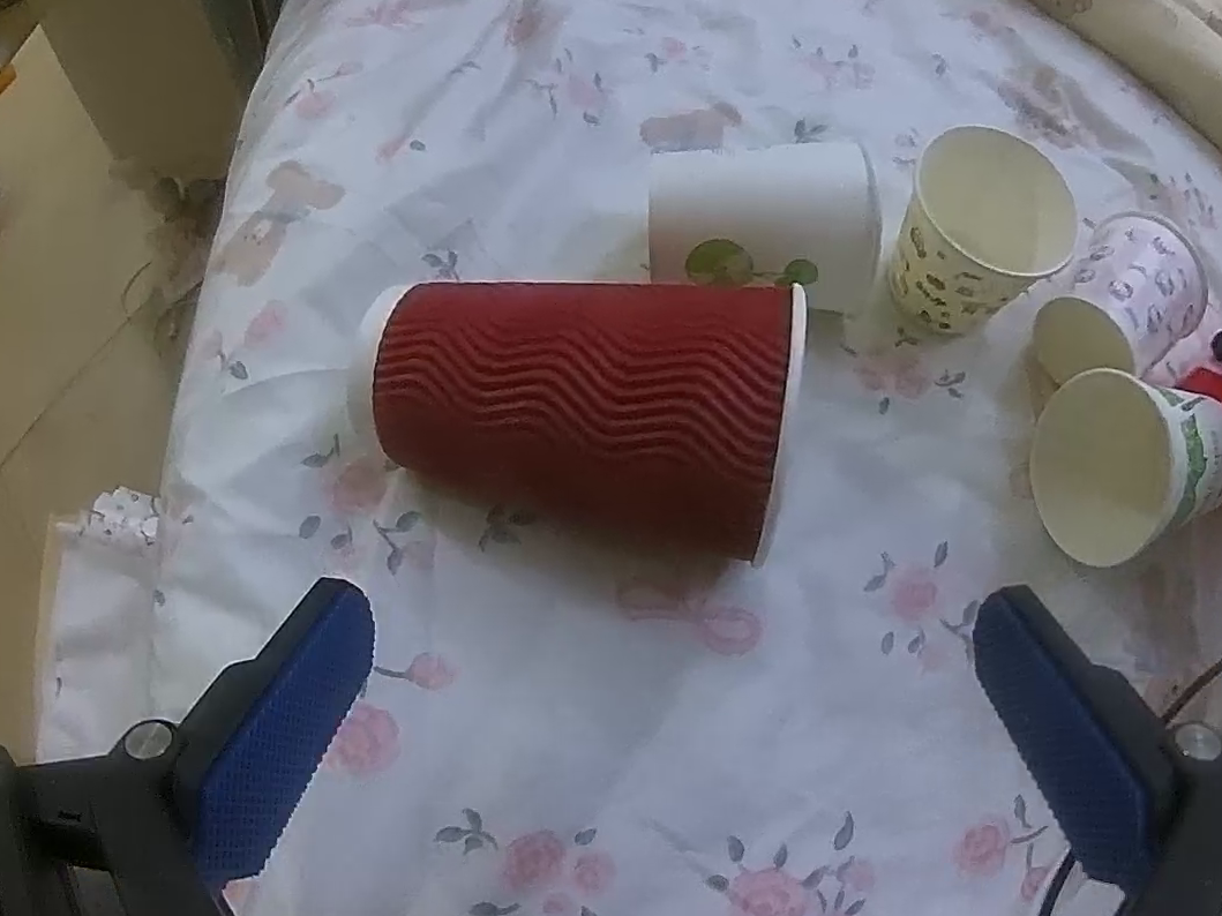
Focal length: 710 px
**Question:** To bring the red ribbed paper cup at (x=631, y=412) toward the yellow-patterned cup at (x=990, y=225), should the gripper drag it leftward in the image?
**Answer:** no

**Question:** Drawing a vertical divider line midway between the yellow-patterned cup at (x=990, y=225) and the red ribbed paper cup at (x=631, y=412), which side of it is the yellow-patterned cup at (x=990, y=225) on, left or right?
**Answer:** right

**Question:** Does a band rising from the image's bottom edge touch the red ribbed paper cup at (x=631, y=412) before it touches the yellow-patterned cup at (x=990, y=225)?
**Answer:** yes

